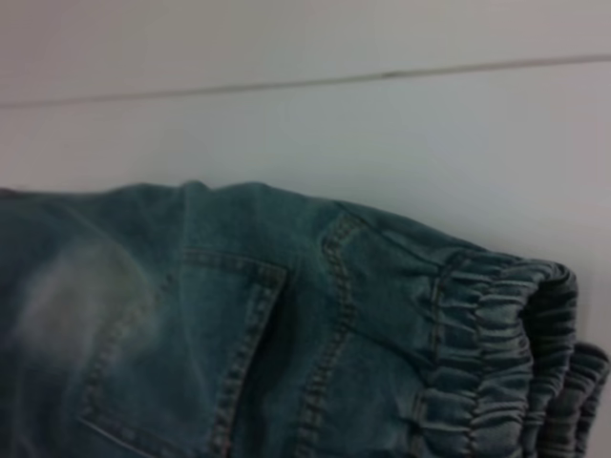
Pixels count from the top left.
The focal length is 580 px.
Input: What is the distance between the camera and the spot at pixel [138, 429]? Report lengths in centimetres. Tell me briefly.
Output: That's 32.5 cm.
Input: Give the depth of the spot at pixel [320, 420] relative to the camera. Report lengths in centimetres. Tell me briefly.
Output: Approximately 25.7 cm.
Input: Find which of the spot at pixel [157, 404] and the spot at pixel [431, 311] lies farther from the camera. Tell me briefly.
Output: The more distant is the spot at pixel [157, 404].
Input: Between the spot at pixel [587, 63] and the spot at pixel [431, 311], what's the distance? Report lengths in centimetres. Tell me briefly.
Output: Best guess: 18.1 cm.
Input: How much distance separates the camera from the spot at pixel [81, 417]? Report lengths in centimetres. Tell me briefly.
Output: The spot at pixel [81, 417] sits about 35.4 cm away.
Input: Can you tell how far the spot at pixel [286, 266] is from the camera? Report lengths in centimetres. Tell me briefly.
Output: Depth: 30.5 cm.
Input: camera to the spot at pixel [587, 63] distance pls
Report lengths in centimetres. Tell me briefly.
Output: Estimated at 32.5 cm.
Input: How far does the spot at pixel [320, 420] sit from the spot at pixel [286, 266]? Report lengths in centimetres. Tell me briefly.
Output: Roughly 8.2 cm in a straight line.
